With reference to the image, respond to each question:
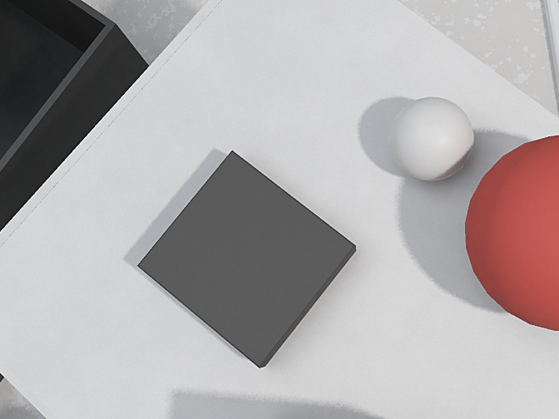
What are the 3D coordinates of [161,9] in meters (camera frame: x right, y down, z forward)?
(-0.120, -0.204, 0.704)

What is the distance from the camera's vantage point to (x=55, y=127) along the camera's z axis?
47.6 centimetres

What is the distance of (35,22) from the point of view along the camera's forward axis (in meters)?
0.71

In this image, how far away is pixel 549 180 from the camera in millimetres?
262

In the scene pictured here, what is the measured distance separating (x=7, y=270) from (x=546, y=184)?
0.870 feet

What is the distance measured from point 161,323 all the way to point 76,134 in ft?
0.70

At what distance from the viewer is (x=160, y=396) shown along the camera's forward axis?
338 millimetres

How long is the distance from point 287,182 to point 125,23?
42.8cm

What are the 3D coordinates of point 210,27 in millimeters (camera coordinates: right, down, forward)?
(-37, -98, 371)

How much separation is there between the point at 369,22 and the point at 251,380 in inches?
7.61

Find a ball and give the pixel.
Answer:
(431, 139)

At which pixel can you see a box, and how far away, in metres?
[247,258], 0.324 metres

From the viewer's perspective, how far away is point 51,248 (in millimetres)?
358

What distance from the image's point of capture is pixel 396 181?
13.52 inches

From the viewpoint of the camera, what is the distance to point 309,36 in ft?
1.19

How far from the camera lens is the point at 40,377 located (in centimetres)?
34.7
